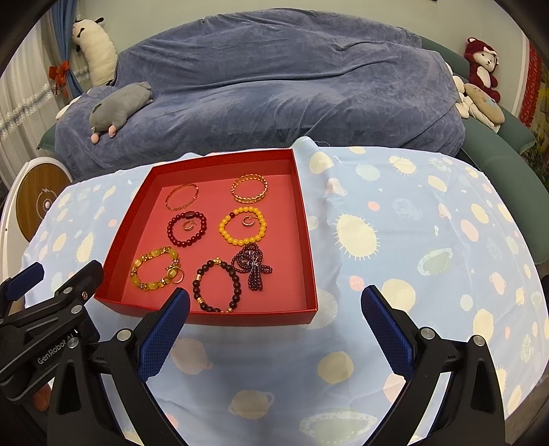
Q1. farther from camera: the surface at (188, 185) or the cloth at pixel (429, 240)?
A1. The surface at (188, 185)

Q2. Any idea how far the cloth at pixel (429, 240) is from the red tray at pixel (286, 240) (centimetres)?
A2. 21.0 cm

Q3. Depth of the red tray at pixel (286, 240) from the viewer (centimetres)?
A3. 26.4 cm

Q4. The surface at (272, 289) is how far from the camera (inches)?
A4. 8.9 in

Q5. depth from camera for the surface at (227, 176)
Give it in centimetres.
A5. 34.0 cm

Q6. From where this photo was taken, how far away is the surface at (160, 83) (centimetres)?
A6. 95.3 cm

